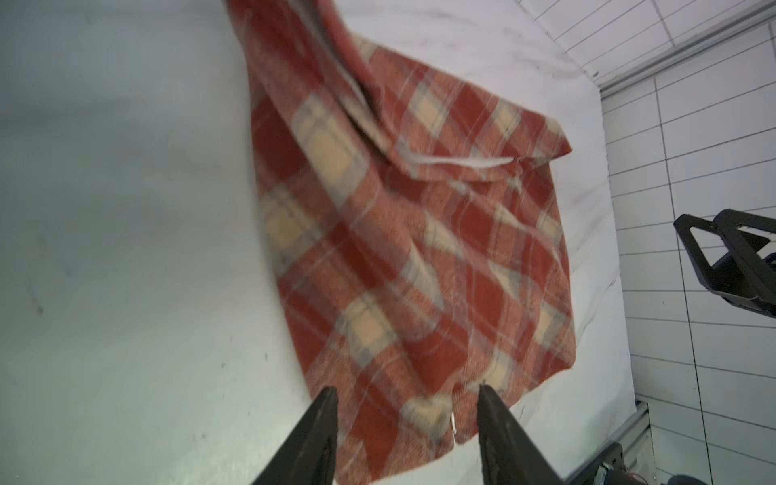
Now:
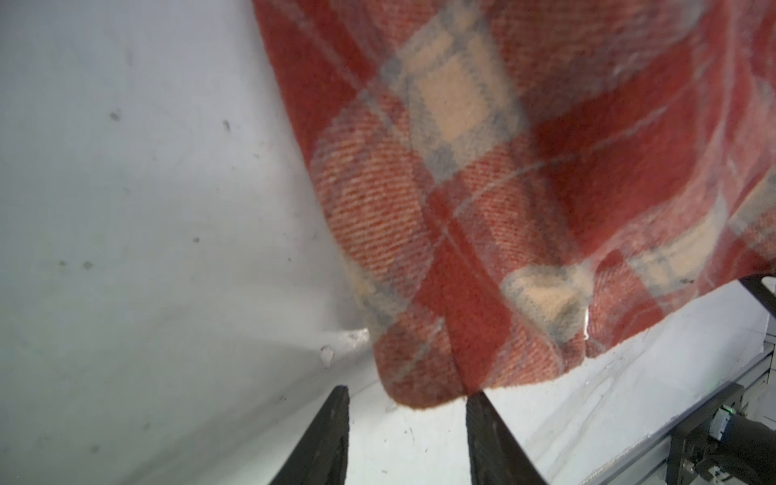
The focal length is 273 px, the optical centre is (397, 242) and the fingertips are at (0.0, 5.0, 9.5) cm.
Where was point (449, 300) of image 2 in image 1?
[365, 430]
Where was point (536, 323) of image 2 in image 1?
[422, 429]
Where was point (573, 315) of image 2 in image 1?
[443, 421]
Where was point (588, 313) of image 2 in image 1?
[454, 417]
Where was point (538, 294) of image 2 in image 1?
[423, 410]
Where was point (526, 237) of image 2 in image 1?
[409, 383]
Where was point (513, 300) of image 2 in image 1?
[408, 417]
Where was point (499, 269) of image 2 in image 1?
[399, 401]
